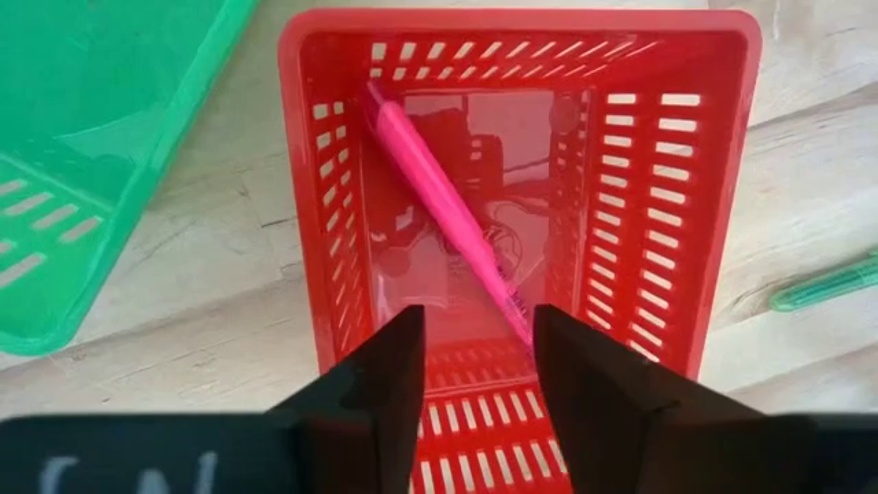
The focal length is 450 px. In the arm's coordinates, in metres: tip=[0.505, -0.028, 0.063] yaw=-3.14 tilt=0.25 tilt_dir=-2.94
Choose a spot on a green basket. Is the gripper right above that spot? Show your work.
Green basket: pixel (95, 151)
Going straight down, the gripper lands at: (429, 254)
Error right in the picture ≈ -0.104 m
Error up in the picture ≈ 0.040 m
Picture right, in the arm's axes = (cos(yaw), sin(yaw)) = (cos(-3.14), sin(-3.14)) = (-1.000, -0.002)
Picture up, in the arm's axes = (-sin(yaw), cos(yaw)) = (0.002, -1.000)
Move = error right × picture right + error up × picture up = -0.104 × (-1.000, -0.002) + 0.040 × (0.002, -1.000) = (0.104, -0.040) m
Target = tip + move = (0.505, -0.028) + (0.104, -0.040) = (0.609, -0.068) m
Distance to move = √(0.104² + (-0.040)²) = 0.111 m
Lined up (within 0.02 m)? 0.111 ≥ 0.02, so no
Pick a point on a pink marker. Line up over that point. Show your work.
Pink marker: pixel (439, 192)
Going straight down, the gripper lands at: (429, 254)
Error right in the picture ≈ 0.000 m
Error up in the picture ≈ 0.026 m
Picture right, in the arm's axes = (cos(yaw), sin(yaw)) = (cos(-3.14), sin(-3.14)) = (-1.000, -0.002)
Picture up, in the arm's axes = (-sin(yaw), cos(yaw)) = (0.002, -1.000)
Move = error right × picture right + error up × picture up = 0.000 × (-1.000, -0.002) + 0.026 × (0.002, -1.000) = (0.000, -0.026) m
Target = tip + move = (0.505, -0.028) + (0.000, -0.026) = (0.505, -0.054) m
Distance to move = √(0.000² + (-0.026)²) = 0.026 m
Lined up already (within 0.02 m)? 0.026 ≥ 0.02, so no
